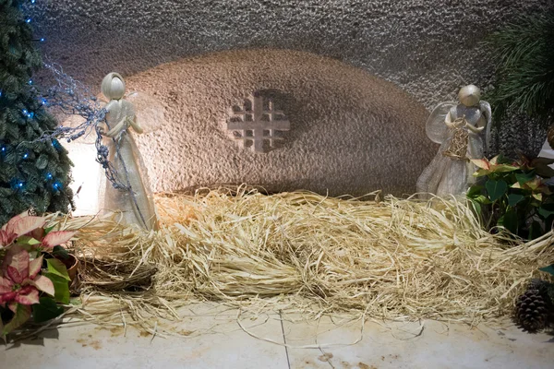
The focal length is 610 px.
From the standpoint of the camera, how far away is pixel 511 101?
5.57 ft

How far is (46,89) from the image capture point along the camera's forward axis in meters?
1.69

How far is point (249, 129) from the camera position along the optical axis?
1905mm

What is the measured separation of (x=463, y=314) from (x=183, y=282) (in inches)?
24.7

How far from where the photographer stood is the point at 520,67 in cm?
164

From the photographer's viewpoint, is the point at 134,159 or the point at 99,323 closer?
the point at 99,323

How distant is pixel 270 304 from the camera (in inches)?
53.0

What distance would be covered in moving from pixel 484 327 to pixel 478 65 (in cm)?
83

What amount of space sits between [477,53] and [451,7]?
0.15 metres

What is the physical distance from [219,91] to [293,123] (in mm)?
251

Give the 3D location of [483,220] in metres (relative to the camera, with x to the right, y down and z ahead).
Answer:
(0.55, 0.10, 1.64)

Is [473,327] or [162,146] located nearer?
[473,327]

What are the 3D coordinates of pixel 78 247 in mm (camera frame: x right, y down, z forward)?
(-458, 146, 1408)

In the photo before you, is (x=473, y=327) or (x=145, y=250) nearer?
(x=473, y=327)

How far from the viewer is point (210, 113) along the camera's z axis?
1890 mm

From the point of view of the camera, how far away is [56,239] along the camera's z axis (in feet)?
4.22

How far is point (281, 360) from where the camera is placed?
44.5 inches

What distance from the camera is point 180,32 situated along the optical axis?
167 centimetres

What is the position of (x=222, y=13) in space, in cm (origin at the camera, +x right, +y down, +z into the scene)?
(-15, -47, 167)

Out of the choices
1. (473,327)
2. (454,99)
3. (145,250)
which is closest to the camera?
(473,327)

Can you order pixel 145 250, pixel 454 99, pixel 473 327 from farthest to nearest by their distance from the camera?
pixel 454 99 > pixel 145 250 > pixel 473 327

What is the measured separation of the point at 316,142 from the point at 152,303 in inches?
32.0

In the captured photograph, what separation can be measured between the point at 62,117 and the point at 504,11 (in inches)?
50.4
